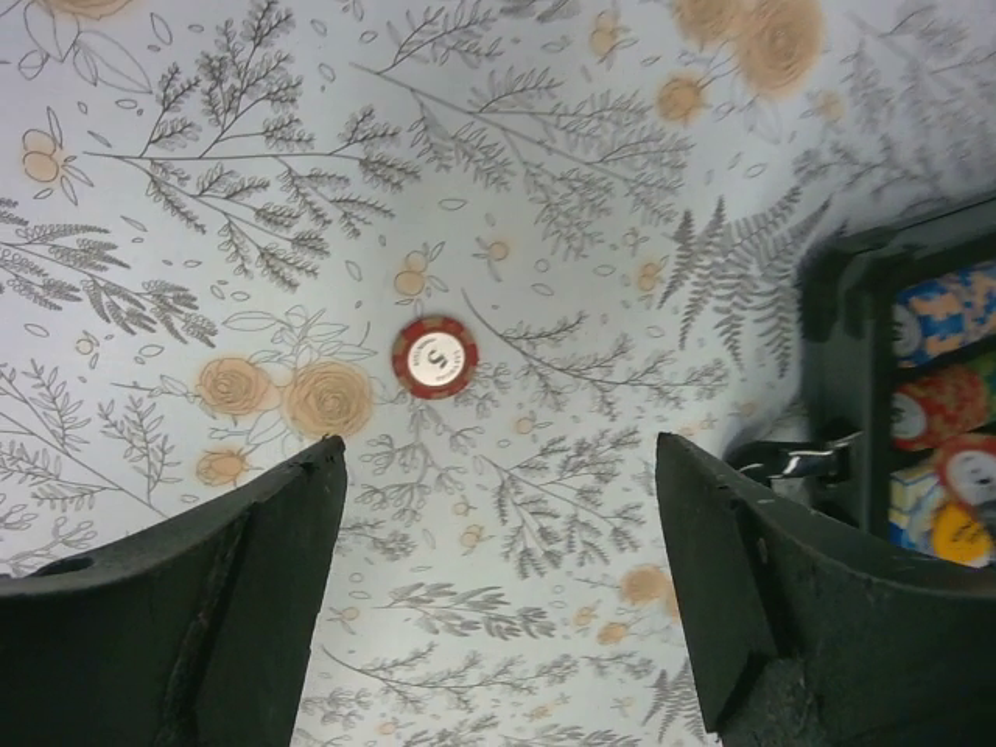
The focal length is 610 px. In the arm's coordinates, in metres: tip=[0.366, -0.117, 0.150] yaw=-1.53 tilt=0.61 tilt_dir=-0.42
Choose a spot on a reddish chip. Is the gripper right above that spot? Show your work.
Reddish chip: pixel (433, 354)
Spot straight below the gripper: (410, 326)
Offset right in the image: about 0.010 m
Offset up in the image: about -0.013 m
Image right, in the arm's axes = (cos(yaw), sin(yaw)) = (cos(-1.53), sin(-1.53)) = (0.041, -0.999)
Image up, in the arm's axes = (-sin(yaw), cos(yaw)) = (0.999, 0.041)
Move = offset right * image right + offset up * image up = 0.010 * (0.041, -0.999) + (-0.013) * (0.999, 0.041) = (-0.013, -0.011) m
Target = tip + move = (0.366, -0.117) + (-0.013, -0.011) = (0.353, -0.128) m
Distance to move = sqrt((-0.013)^2 + (-0.011)^2) = 0.017 m
Lined up (within 0.02 m)? 0.017 < 0.02, so yes
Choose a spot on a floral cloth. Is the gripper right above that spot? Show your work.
Floral cloth: pixel (251, 185)
Spot straight below the gripper: (410, 326)
Offset right in the image: about -0.060 m
Offset up in the image: about 0.061 m
Image right, in the arm's axes = (cos(yaw), sin(yaw)) = (cos(-1.53), sin(-1.53)) = (0.041, -0.999)
Image up, in the arm's axes = (-sin(yaw), cos(yaw)) = (0.999, 0.041)
Move = offset right * image right + offset up * image up = -0.060 * (0.041, -0.999) + 0.061 * (0.999, 0.041) = (0.058, 0.062) m
Target = tip + move = (0.366, -0.117) + (0.058, 0.062) = (0.424, -0.055) m
Distance to move = sqrt(0.058^2 + 0.062^2) = 0.085 m
Lined up (within 0.02 m)? 0.085 >= 0.02, so no
